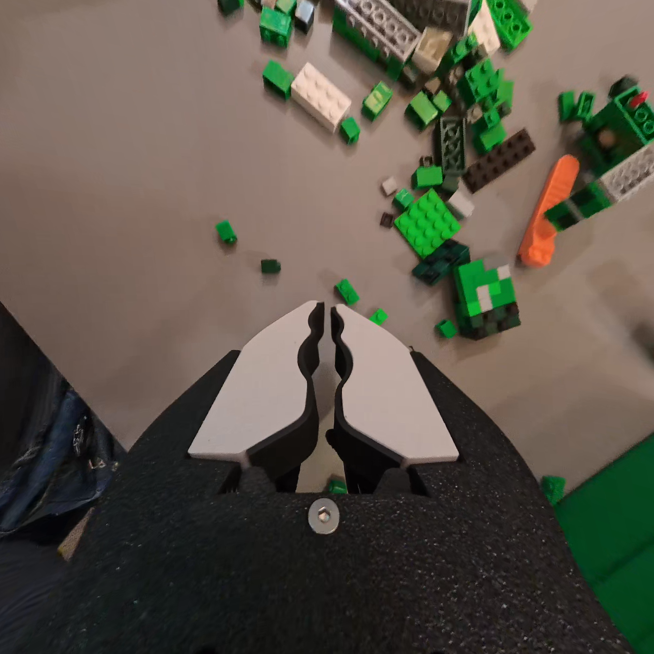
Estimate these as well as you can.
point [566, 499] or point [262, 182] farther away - point [566, 499]
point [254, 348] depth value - 9.5 cm
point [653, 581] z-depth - 14.7 cm
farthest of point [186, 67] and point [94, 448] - point [94, 448]
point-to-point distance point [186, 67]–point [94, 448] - 35.7 cm
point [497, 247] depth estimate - 18.6 cm
